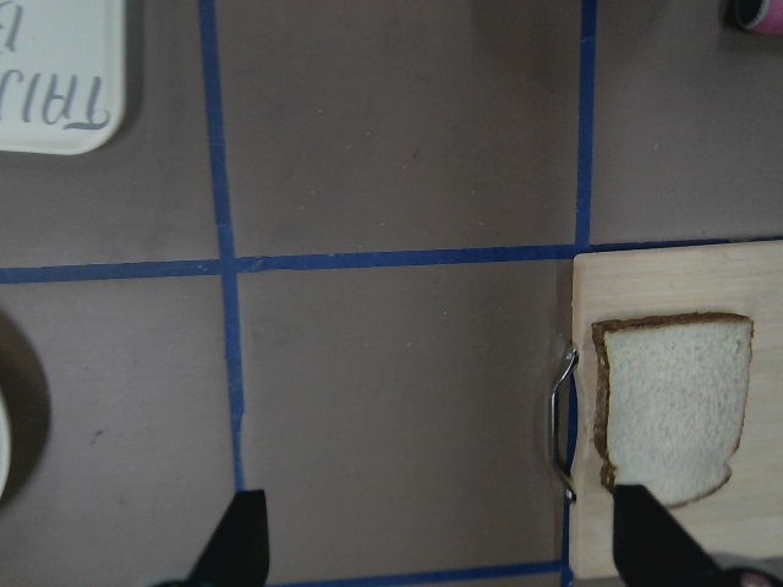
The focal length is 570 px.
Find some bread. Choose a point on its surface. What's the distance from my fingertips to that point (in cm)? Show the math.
Where the fingertips would meet: pixel (435, 498), depth ≈ 16.0 cm
Bread: pixel (673, 372), depth ≈ 38.0 cm
Forward = object depth - fingertip depth = 38.0 - 16.0 = 22.0 cm
Right of the fingertips ≈ 17.5 cm
Down from the fingertips ≈ -0.5 cm
Total distance = √(forward² + right² + down²) = √(22.0² + 17.5² + (-0.5)²) = 28.1 cm
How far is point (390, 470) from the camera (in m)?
0.406
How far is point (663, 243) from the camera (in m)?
0.391
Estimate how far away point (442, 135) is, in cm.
36.6
